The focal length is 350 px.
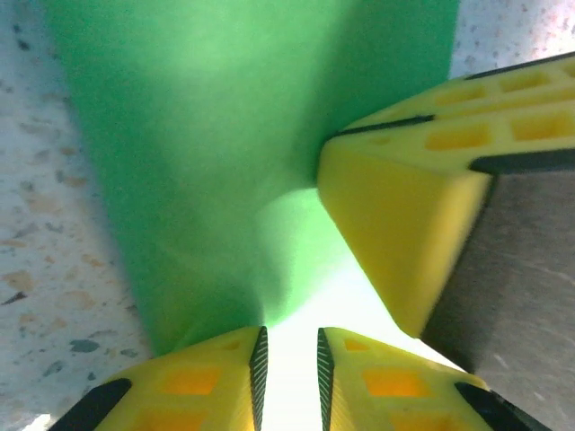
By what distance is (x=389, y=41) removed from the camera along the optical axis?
7.9cm

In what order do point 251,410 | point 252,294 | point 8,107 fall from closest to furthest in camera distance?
point 8,107 < point 251,410 < point 252,294

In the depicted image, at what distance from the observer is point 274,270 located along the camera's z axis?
87 mm

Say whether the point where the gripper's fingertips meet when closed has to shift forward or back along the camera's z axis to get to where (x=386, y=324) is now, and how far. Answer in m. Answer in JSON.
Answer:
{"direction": "forward", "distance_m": 0.046}

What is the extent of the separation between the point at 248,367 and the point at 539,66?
0.285ft

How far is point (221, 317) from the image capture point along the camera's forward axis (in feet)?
0.271

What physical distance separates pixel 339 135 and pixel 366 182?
0.71 inches

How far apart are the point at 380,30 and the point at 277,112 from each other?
0.103 feet

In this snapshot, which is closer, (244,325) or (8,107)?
(8,107)

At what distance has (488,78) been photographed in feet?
0.257

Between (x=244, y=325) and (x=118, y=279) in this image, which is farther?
(x=244, y=325)

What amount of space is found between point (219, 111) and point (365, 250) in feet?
0.127

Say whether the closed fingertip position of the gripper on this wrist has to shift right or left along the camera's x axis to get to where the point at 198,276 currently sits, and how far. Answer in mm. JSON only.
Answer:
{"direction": "left", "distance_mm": 20}

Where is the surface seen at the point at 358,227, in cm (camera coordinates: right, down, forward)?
(1.4, 0.3, 7.1)

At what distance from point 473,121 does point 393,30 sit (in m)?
0.033

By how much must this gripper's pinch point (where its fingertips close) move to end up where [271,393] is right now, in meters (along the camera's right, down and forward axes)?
(-0.006, 0.021, 0.015)

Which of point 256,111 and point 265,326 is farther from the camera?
point 265,326

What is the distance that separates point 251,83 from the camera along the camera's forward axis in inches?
2.50

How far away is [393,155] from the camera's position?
0.059 meters

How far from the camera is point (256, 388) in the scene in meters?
0.074

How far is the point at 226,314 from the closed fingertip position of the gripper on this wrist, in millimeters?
21

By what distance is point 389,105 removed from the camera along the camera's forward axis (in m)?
0.088

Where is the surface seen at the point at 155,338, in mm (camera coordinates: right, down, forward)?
(-28, 26, 74)

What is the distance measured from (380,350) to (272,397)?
0.051 m

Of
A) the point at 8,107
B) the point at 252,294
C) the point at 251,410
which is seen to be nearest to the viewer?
the point at 8,107

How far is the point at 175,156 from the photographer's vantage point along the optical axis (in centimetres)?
6.1

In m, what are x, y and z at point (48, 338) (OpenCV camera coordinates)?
(-0.042, 0.022, 0.060)
